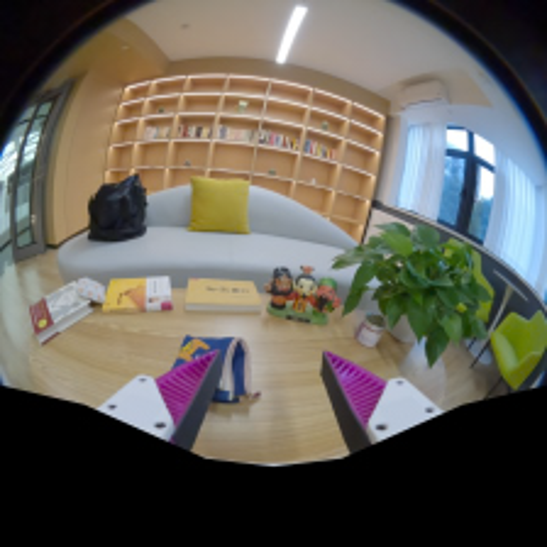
estimated depth of point column 391, row 172: 257 cm.
point column 406, row 338 z distance from camera: 54 cm.
camera-to-point column 333, row 220 distance: 316 cm.
